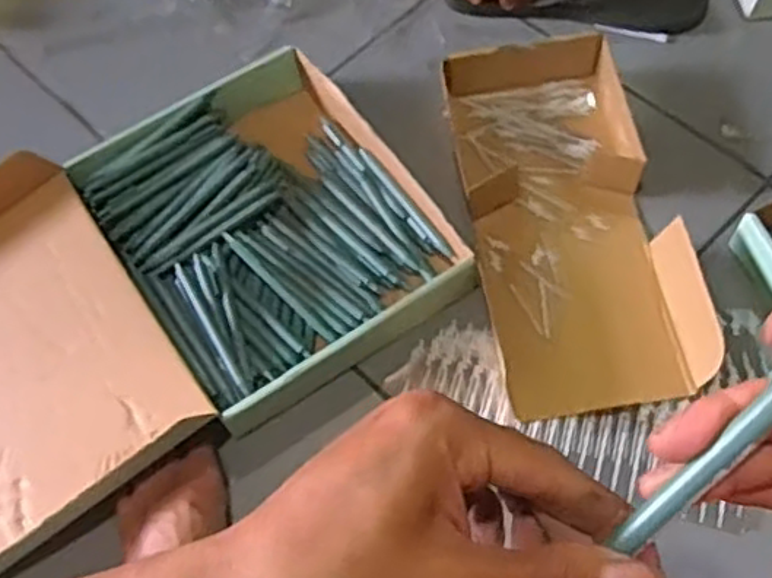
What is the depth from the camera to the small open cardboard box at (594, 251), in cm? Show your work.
Edges: (539, 42), (628, 407)
True span across the line of sight ~ 34.4 cm
Span in pixels = sqrt((628 - 539)**2 + (407 - 42)**2) = 376 px
Focal length ~ 850 px
Depth = focal length * true span / span in pixels = 850 * 34.4 / 376 = 77.8 cm
